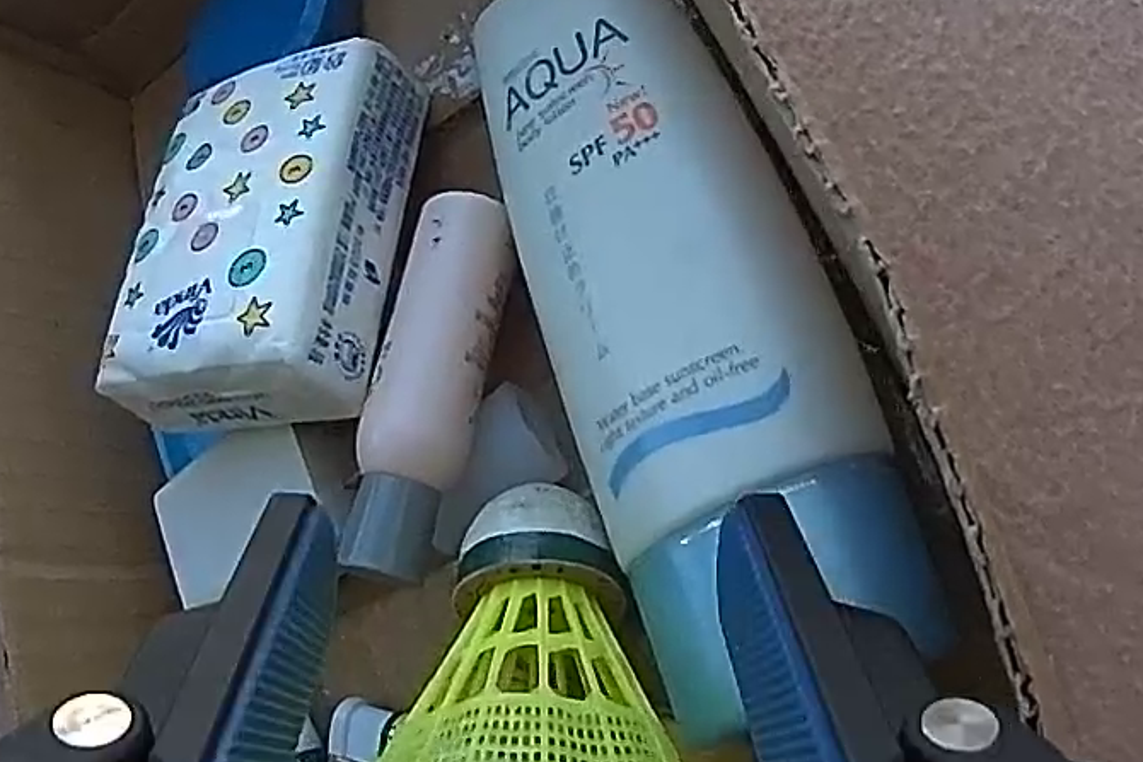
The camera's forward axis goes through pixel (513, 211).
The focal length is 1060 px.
Taking the camera as the origin, where is the small pink bottle? Express it as x, y, z in cm along x right, y up, z backward.
-1.6, -2.4, -18.1
